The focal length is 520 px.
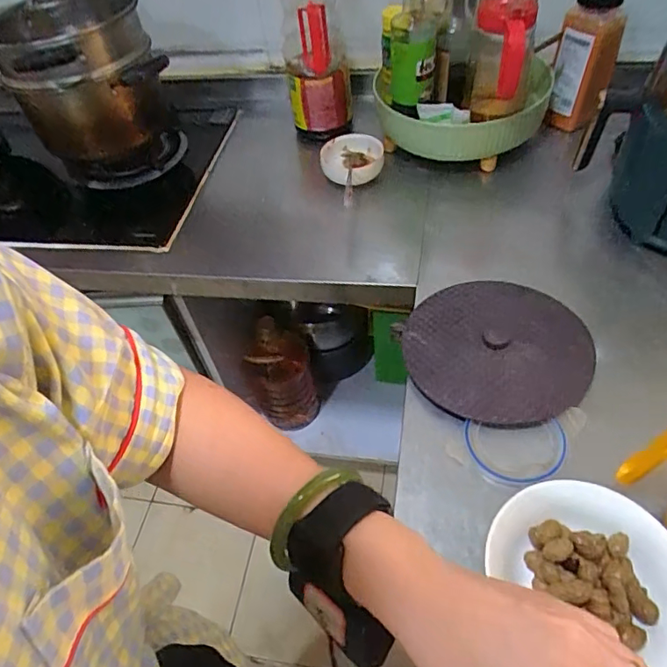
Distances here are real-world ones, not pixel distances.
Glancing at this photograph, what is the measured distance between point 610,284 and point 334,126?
556 mm

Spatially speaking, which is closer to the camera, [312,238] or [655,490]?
[655,490]

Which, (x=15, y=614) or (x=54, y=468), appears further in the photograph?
(x=54, y=468)

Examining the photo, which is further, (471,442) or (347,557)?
(471,442)

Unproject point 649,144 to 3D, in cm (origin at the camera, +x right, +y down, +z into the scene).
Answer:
(42.0, -25.2, 69.3)

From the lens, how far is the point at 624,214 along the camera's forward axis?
0.711 m

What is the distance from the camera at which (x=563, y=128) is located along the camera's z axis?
966 mm

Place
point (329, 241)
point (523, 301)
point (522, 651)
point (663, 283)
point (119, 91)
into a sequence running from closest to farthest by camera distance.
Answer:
point (522, 651)
point (523, 301)
point (663, 283)
point (119, 91)
point (329, 241)

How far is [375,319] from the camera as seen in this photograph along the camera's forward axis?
4.331 feet

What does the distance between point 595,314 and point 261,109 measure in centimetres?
76.7

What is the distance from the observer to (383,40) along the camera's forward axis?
0.901 metres

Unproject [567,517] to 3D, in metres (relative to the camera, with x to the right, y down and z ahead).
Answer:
(0.202, 0.159, 0.450)

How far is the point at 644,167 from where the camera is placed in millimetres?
692

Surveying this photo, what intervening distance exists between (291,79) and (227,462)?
0.845 metres

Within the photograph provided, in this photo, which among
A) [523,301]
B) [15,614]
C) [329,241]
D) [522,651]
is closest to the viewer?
[15,614]

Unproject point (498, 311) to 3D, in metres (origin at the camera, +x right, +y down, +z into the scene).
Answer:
(0.194, -0.026, 0.612)

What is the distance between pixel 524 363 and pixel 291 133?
711 mm

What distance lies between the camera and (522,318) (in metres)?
0.595

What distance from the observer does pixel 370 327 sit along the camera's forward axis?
52.72 inches

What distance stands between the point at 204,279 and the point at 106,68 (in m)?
0.374

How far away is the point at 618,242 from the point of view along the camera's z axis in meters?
0.729

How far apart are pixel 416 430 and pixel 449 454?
1.69 inches

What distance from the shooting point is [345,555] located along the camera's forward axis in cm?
27.0
